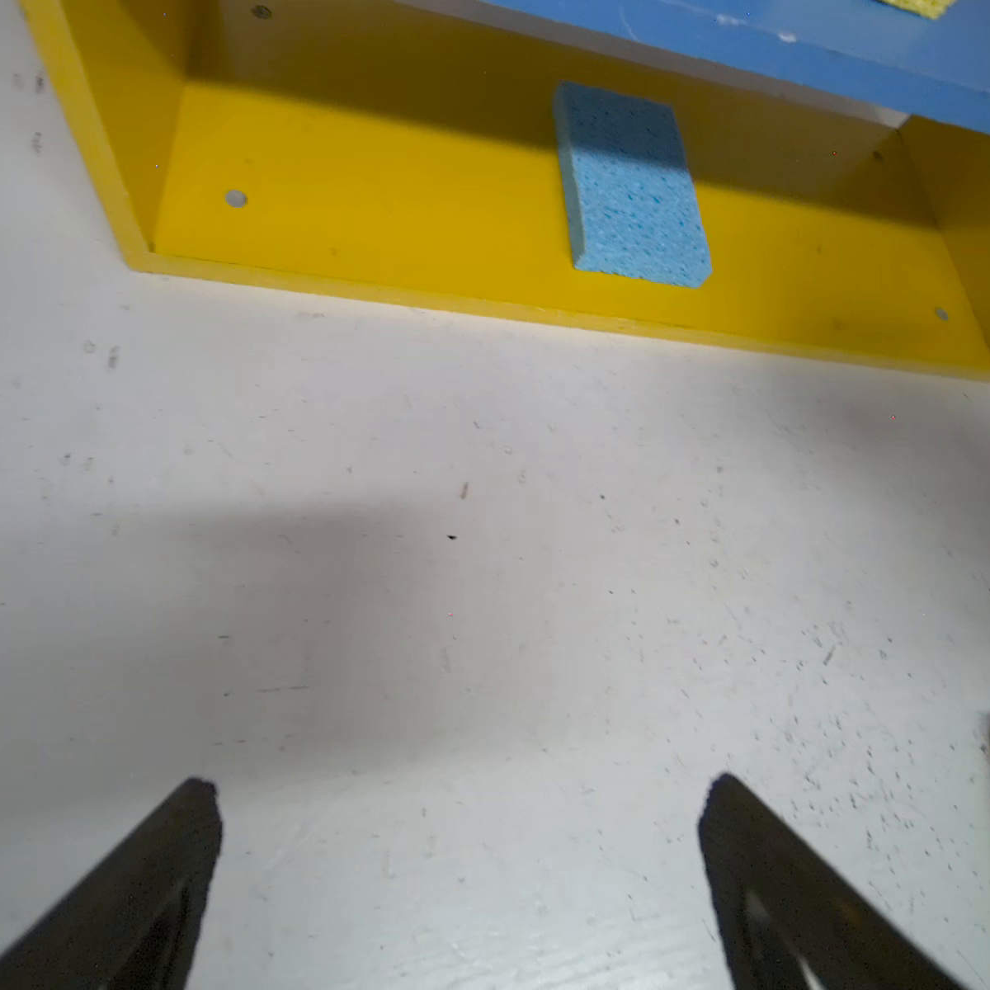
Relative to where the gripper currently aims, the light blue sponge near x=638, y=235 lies 97 mm right and 65 mm up.
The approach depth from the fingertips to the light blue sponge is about 258 mm.
